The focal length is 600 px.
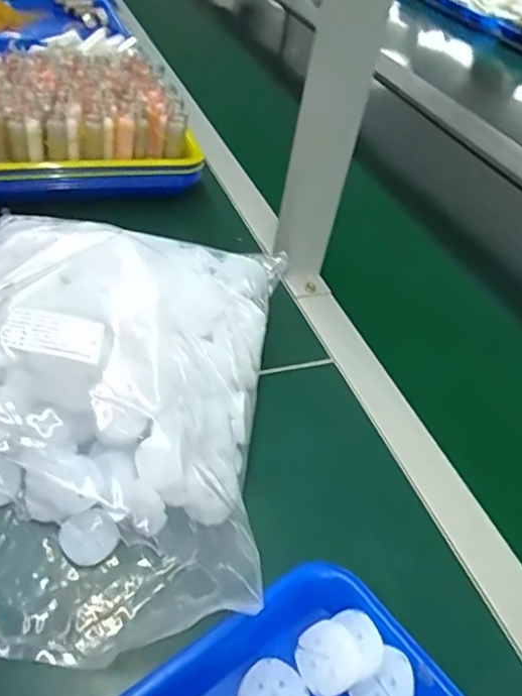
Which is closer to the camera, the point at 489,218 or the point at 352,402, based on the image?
the point at 352,402

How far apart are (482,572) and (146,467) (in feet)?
0.917

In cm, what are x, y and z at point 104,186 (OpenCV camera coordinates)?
(-18.0, -18.6, 67.0)

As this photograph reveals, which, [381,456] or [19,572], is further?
[381,456]

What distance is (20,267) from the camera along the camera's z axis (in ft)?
1.490

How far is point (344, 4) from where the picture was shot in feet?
1.508

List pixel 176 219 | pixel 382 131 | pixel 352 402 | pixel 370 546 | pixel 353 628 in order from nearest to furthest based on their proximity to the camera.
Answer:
1. pixel 353 628
2. pixel 370 546
3. pixel 352 402
4. pixel 176 219
5. pixel 382 131

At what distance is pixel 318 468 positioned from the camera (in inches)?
19.17

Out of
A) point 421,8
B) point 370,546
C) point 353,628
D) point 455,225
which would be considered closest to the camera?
point 353,628

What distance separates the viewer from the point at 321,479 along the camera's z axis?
0.484 m

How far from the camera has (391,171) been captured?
0.834m

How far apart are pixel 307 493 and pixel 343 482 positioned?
0.097 feet

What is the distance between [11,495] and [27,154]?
0.409 metres

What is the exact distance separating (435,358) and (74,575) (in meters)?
0.579

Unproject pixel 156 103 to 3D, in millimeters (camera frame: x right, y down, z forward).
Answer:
(-126, -295, 706)

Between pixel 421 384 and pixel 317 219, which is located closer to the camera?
pixel 317 219

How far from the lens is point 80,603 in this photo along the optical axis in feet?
1.176

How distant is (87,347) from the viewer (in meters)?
0.379

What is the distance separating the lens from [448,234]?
2.915 ft

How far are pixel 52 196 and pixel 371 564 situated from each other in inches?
19.62

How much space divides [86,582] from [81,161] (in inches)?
18.38

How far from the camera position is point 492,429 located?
815 millimetres

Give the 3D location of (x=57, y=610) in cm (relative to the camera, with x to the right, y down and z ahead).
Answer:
(-12.1, 15.6, 35.3)
